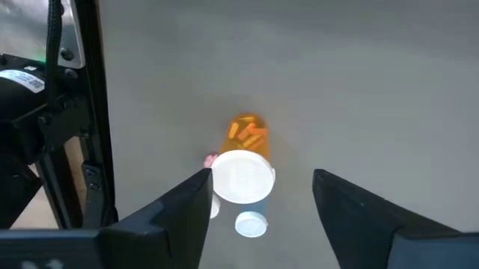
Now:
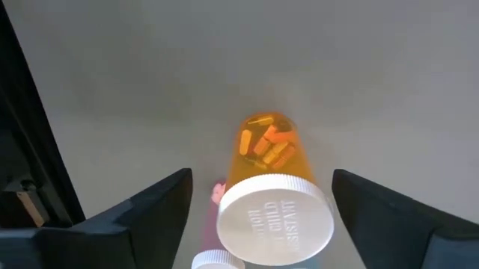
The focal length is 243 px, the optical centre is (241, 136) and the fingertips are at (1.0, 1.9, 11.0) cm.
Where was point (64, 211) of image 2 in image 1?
[101, 154]
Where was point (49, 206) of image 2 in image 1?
[91, 148]
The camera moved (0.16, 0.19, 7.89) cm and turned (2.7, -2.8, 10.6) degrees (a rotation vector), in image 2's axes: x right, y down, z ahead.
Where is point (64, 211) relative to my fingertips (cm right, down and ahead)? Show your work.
Match in image 1: (101, 154)
Lens distortion: small
Without the rotation = (101, 154) rotated by (-2.7, 2.8, -10.6) degrees = (122, 189)
Parallax in x = 122 − 64 = 58 px
Pixels from centre = 122 − 241 = -119 px
Depth = (focal length × move right − pixels from centre × move ahead) ÷ parallax = (243 × 0.16 − (-119) × 7.89) ÷ 58 = (38.88 − (-938.91)) ÷ 58 = 977.79 ÷ 58 = 16.9 cm
Right of the camera ≈ -12.5 cm
Down from the camera ≈ 5.2 cm
From the fingertips = (right, down, depth) − fingertips = (-12.5, 5.2, 16.9) − (1.0, 1.9, 11.0) = (-13.5, 3.3, 5.9) cm
Between the fingers? no
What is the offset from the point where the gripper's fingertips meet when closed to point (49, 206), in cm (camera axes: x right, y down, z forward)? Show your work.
Match in image 1: (91, 148)
Lens distortion: small
Without the rotation = (91, 148) rotated by (-2.7, 2.8, -10.6) degrees = (112, 185)
Parallax in x = 112 − 49 = 63 px
Pixels from centre = 112 − 241 = -129 px
Depth = (focal length × move right − pixels from centre × move ahead) ÷ parallax = (243 × 0.16 − (-129) × 7.89) ÷ 63 = (38.88 − (-1017.81)) ÷ 63 = 1056.69 ÷ 63 = 16.8 cm
Right of the camera = (x − centre x) × depth ÷ focal length = (49 − 241) × 16.8 ÷ 243 = -13.3 cm
Down from the camera = (y − centre y) × depth ÷ focal length = (206 − 136) × 16.8 ÷ 243 = 4.8 cm
From the fingertips = (right, down, depth) − fingertips = (-13.3, 4.8, 16.8) − (1.0, 1.9, 11.0) = (-14.3, 2.9, 5.8) cm
Between the fingers? no
